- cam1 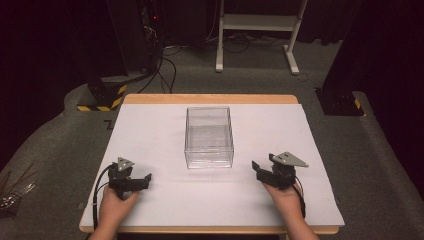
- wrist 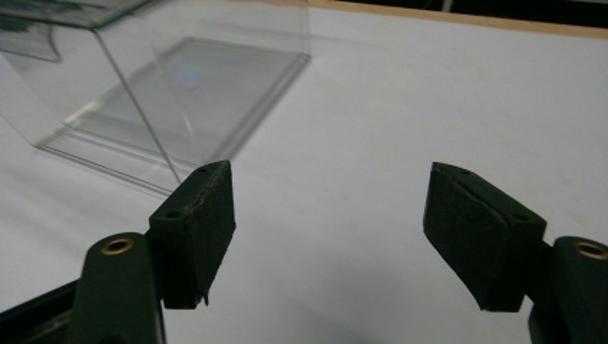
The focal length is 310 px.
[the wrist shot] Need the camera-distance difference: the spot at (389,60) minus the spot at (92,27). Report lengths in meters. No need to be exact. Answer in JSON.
{"result_m": 0.18}
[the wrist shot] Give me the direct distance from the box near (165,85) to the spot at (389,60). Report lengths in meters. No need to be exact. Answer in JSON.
{"result_m": 0.22}
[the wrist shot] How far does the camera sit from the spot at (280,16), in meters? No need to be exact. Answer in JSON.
{"result_m": 0.23}
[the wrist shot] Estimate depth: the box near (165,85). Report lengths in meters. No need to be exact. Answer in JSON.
{"result_m": 0.15}
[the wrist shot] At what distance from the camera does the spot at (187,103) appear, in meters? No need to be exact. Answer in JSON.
{"result_m": 0.16}
